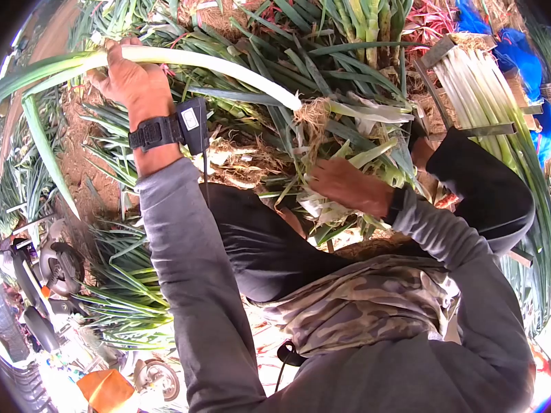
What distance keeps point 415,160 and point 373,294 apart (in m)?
0.494

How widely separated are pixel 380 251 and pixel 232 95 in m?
0.586

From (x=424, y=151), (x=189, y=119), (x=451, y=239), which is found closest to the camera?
(x=189, y=119)

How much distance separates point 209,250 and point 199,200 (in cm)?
6.7

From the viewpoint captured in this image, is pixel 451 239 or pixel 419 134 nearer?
pixel 451 239

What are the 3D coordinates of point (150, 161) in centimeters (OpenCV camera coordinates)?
(-14.7, -5.4, 21.5)

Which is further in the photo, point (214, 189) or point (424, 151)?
point (424, 151)

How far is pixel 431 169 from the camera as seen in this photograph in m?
0.507

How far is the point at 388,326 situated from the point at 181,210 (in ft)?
1.178

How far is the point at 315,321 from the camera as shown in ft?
1.128

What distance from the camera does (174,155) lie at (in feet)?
0.768

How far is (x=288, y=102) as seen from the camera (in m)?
0.349

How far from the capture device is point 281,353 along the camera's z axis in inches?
14.31

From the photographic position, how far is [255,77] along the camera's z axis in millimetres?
316

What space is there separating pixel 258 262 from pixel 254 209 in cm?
9.5

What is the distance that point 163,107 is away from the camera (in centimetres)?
21.2

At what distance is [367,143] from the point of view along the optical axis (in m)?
0.520

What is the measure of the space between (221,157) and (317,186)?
0.348 metres

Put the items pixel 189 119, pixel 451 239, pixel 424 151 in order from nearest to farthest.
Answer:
pixel 189 119
pixel 451 239
pixel 424 151

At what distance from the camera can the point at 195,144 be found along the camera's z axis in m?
0.235

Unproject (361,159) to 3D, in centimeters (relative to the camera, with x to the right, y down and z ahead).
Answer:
(21.6, -12.1, 49.7)

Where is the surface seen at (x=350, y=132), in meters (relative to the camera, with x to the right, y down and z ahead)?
(0.204, -0.205, 0.529)

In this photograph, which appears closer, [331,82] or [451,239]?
[451,239]
